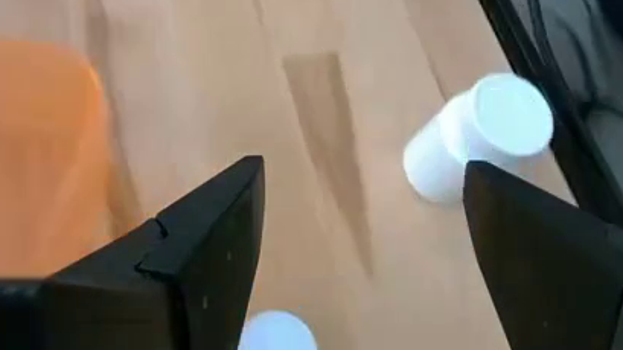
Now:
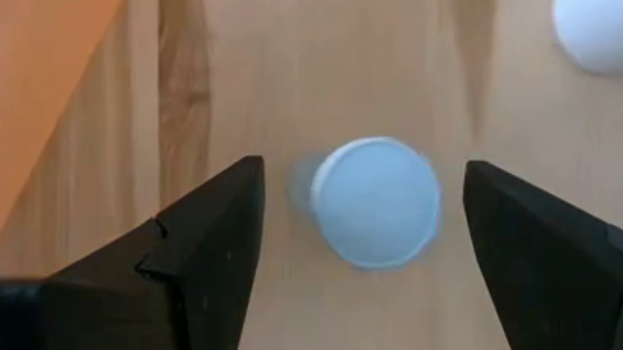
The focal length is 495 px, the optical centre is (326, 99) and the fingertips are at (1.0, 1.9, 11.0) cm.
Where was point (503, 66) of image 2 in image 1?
[378, 216]
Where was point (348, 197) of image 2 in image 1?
out of view
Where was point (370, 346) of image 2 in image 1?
out of view
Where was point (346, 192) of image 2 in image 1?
out of view
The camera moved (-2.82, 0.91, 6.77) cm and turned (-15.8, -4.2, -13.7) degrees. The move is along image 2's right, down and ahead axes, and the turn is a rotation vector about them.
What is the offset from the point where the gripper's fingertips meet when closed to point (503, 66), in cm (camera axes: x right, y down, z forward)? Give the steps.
Same point in image 1: (378, 216)
Lens distortion: small
Corrected for the turn = (378, 216) rotated by (15.8, 4.2, 13.7) degrees = (400, 92)
Shift in x = 400 - 503 = -103 px
Pixels from centre = 400 - 326 = 74 px
Depth = (focal length * move right - pixels from centre * move ahead) / shift = (495 * (-2.82) - 74 * 6.77) / (-103) = (-1395.9 - 500.98) / (-103) = -1896.88 / (-103) = 18.4 cm
Right of the camera = (x - centre x) * depth / focal length = (503 - 326) * 18.4 / 495 = 6.6 cm
Down from the camera = (y - centre y) * depth / focal length = (66 - 99) * 18.4 / 495 = -1.2 cm
Offset = (right, down, depth) - fingertips = (6.6, -1.2, 18.4) - (1.0, 1.9, 11.0) = (5.6, -3.1, 7.4) cm
Would closing now pinch that exact spot? no
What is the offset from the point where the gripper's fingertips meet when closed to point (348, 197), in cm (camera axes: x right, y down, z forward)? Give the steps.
Same point in image 1: out of view, so can't triangulate
Depth by eye ~ 10.3 cm
Right of the camera = (x - centre x) * depth / focal length = (348 - 326) * 10.3 / 495 = 0.5 cm
Down from the camera = (y - centre y) * depth / focal length = (197 - 99) * 10.3 / 495 = 2.0 cm
Offset = (right, down, depth) - fingertips = (0.5, 2.0, 10.3) - (1.0, 1.9, 11.0) = (-0.5, 0.1, -0.7) cm
Would closing now pinch that exact spot? yes
